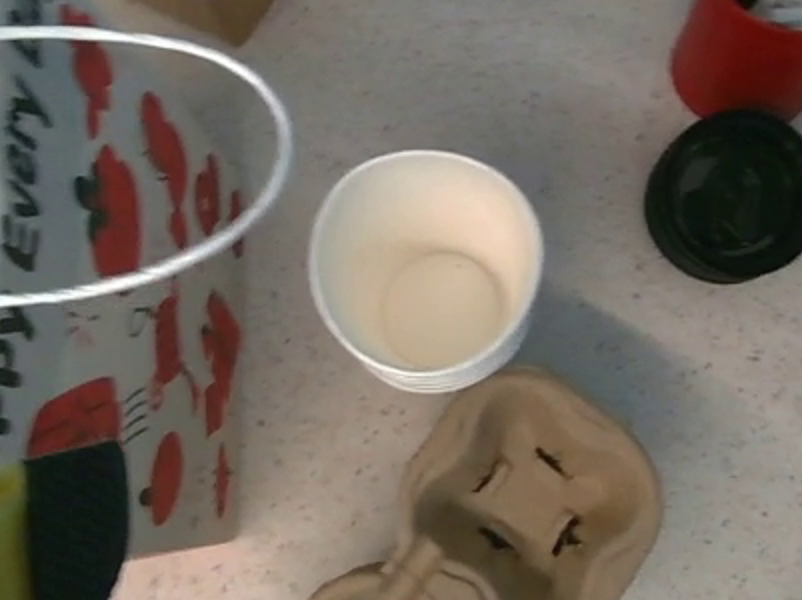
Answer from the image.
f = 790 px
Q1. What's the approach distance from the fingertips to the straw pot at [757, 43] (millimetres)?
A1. approx. 334mm

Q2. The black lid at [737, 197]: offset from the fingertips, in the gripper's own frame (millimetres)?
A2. right by 148mm; down by 115mm; forward by 315mm

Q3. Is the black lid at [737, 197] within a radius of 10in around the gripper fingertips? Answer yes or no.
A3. no

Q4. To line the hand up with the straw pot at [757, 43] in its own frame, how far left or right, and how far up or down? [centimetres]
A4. right by 15.2cm; down by 3.4cm

